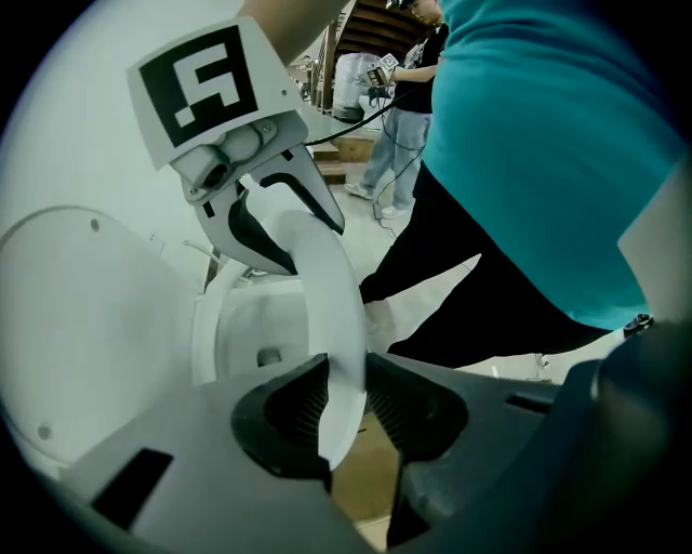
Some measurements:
Query: What distance separates the spot at pixel (358, 369) from the camera (inches)? Return JSON.
Result: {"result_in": 3.9}
Query: Which is farther away in this picture, the spot at pixel (434, 284) or the spot at pixel (407, 326)? Return JSON.
Result: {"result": "spot at pixel (434, 284)"}
Query: Of the spot at pixel (265, 343) and the spot at pixel (370, 233), which has the smaller depth? Return JSON.
Result: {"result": "spot at pixel (265, 343)"}
Query: Give me the range from the camera to the spot at pixel (252, 238). I need it in inches. Return JSON.
Result: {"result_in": 5.3}
Query: From where this photo was taken, how far away is the spot at pixel (277, 173) (inches)? Return JSON.
Result: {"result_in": 4.3}
Query: Distance of the spot at pixel (277, 173) relative to the spot at pixel (407, 326) (inches)? Return JSON.
Result: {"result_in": 34.5}
